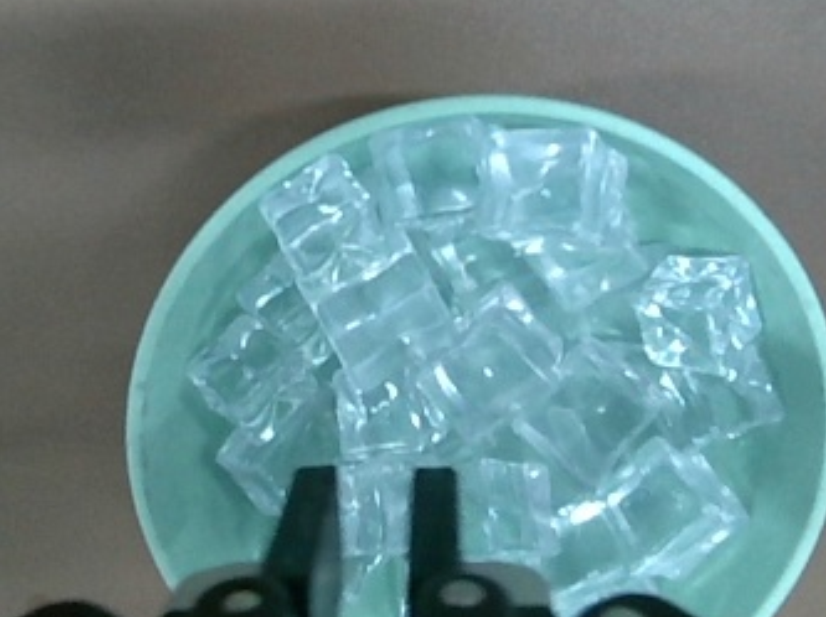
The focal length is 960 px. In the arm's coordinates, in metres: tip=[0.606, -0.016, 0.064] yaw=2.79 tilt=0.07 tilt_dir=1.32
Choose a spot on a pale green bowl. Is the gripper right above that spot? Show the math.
Pale green bowl: pixel (197, 521)
Going straight down, the gripper lands at: (380, 445)
Gap right in the picture ≈ -0.036 m
Gap up in the picture ≈ -0.012 m
Picture right, in the arm's axes = (cos(yaw), sin(yaw)) = (cos(2.79), sin(2.79)) = (-0.939, 0.344)
Picture up, in the arm's axes = (-sin(yaw), cos(yaw)) = (-0.344, -0.939)
Move = gap right × picture right + gap up × picture up = -0.036 × (-0.939, 0.344) + (-0.012) × (-0.344, -0.939) = (0.038, -0.001) m
Goal = tip + move = (0.606, -0.016) + (0.038, -0.001) = (0.644, -0.017) m
Length of the move = √(0.038² + (-0.001)²) = 0.038 m
Lined up (within 0.02 m)? 0.038 ≥ 0.02, so no
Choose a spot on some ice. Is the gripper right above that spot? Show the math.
Ice: pixel (698, 315)
Going straight down, the gripper lands at: (380, 445)
Gap right in the picture ≈ 0.064 m
Gap up in the picture ≈ 0.026 m
Picture right, in the arm's axes = (cos(yaw), sin(yaw)) = (cos(2.79), sin(2.79)) = (-0.939, 0.344)
Picture up, in the arm's axes = (-sin(yaw), cos(yaw)) = (-0.344, -0.939)
Move = gap right × picture right + gap up × picture up = 0.064 × (-0.939, 0.344) + 0.026 × (-0.344, -0.939) = (-0.069, -0.002) m
Goal = tip + move = (0.606, -0.016) + (-0.069, -0.002) = (0.537, -0.018) m
Length of the move = √((-0.069)² + (-0.002)²) = 0.069 m
Lined up (within 0.02 m)? 0.069 ≥ 0.02, so no
